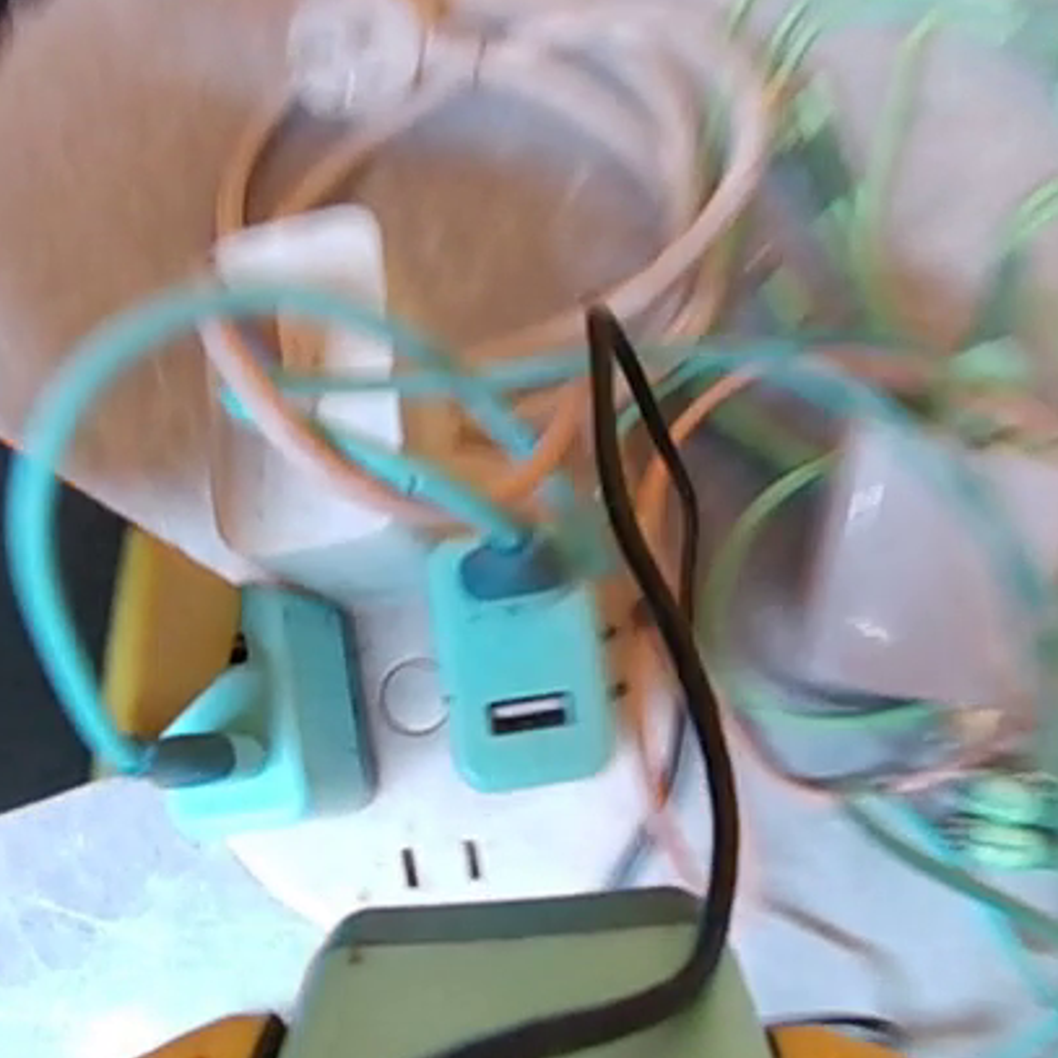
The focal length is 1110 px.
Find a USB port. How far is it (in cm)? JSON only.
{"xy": [516, 716], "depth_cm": 16.5}
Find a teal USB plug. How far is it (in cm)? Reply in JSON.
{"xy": [516, 622], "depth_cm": 16.5}
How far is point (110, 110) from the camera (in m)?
0.288
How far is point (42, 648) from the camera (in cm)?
12.9
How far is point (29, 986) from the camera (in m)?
0.236
